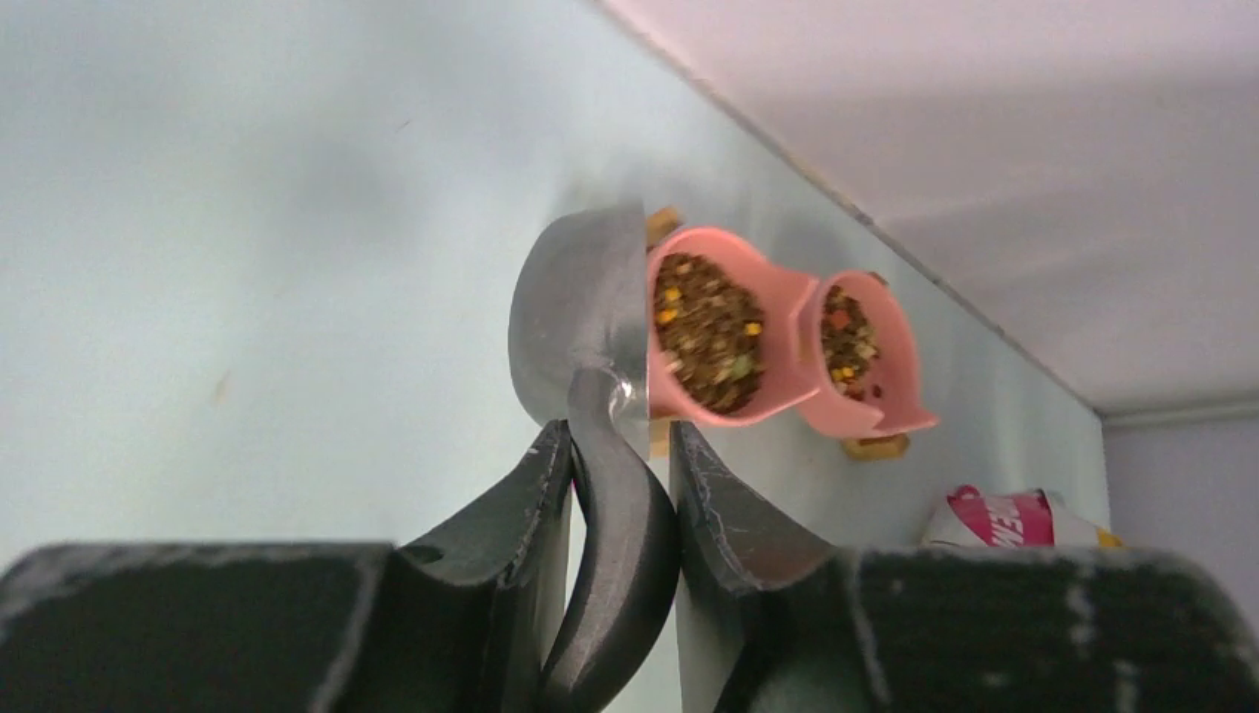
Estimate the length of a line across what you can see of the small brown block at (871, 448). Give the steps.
Physical span ≈ 4.7 cm
Endpoints: (845, 451), (908, 445)
Span in the image = √((908 − 845)² + (451 − 445)²) = 63 px
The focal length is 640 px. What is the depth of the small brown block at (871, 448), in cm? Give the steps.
Depth = focal length × physical span / span in the image = 640 × 4.7 / 63 = 47.7 cm
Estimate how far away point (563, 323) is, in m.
0.17
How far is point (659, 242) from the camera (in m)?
0.39
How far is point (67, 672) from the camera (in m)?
0.03
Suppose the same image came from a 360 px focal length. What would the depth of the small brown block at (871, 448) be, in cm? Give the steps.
Depth = focal length × physical span / span in the image = 360 × 4.7 / 63 = 26.9 cm
